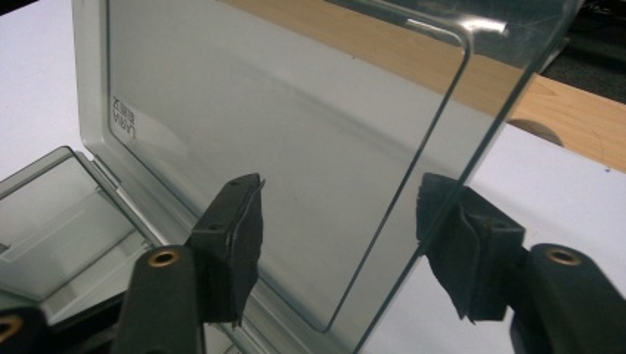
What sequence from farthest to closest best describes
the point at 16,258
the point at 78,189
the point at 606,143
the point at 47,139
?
the point at 47,139 > the point at 606,143 > the point at 78,189 > the point at 16,258

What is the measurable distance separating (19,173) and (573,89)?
406 millimetres

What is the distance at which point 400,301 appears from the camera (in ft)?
0.54

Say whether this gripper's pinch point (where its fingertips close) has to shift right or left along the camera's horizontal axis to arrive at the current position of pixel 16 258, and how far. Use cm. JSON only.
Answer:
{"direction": "left", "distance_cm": 15.0}

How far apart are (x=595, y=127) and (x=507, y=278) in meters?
0.26

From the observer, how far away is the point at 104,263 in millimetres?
187

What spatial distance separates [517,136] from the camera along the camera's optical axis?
222 millimetres

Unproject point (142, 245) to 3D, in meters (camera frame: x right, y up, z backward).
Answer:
(-0.102, -0.042, -0.193)

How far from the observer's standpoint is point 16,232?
189mm

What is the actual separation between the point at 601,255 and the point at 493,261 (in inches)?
6.18

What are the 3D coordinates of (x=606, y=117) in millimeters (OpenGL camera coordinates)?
(230, 47, -250)

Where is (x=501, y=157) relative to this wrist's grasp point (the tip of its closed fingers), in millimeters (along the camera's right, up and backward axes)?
(117, 20, -100)

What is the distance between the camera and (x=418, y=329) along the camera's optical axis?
0.513ft

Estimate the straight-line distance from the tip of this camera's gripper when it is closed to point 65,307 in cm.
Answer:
16.8

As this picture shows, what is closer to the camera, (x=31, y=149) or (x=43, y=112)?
(x=31, y=149)

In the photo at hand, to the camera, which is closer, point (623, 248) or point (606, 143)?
point (623, 248)

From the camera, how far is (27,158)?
24.5 cm

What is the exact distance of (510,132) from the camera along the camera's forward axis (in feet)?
0.74

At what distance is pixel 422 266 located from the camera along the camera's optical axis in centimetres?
17.5

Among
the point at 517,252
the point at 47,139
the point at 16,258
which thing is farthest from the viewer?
the point at 47,139

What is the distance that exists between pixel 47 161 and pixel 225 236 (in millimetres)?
178

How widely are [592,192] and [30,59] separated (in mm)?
497

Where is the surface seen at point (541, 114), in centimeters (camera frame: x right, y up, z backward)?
(18.5, 5.1, -25.8)

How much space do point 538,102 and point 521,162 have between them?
9.2 cm

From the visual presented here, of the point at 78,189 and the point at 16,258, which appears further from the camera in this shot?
the point at 78,189

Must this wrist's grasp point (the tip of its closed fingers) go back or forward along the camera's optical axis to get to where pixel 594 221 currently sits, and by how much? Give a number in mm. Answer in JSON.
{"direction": "forward", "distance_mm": 70}

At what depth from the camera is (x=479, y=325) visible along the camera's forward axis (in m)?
0.15
